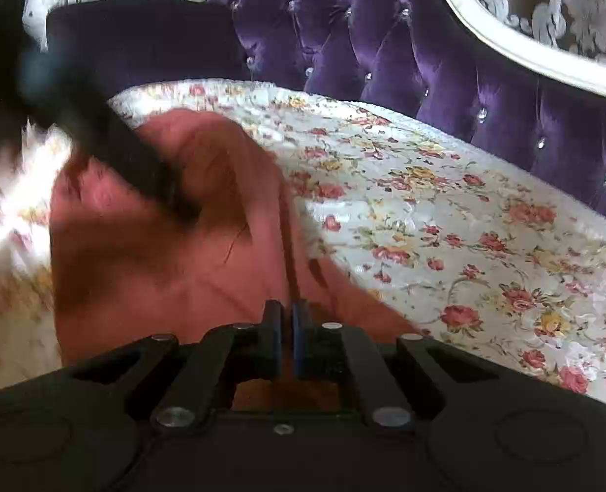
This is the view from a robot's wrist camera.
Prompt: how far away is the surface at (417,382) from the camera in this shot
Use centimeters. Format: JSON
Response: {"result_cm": 7.5}

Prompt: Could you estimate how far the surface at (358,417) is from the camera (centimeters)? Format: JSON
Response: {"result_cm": 5.9}

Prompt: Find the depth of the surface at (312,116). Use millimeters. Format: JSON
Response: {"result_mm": 479}

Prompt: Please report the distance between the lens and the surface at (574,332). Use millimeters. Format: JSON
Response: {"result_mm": 196}

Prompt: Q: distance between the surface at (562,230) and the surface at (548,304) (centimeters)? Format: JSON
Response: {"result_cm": 12.5}

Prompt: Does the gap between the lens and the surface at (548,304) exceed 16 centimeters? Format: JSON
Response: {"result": true}

